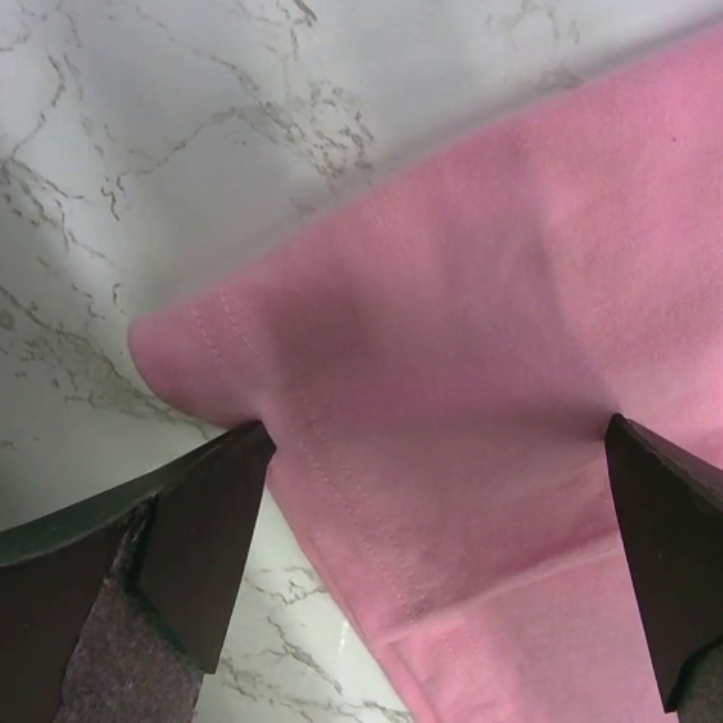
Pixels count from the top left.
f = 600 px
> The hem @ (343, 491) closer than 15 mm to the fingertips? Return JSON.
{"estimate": false}
